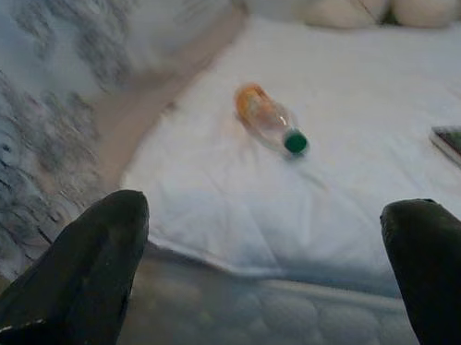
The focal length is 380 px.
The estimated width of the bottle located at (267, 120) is 6 cm.
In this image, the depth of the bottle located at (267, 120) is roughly 57 cm.
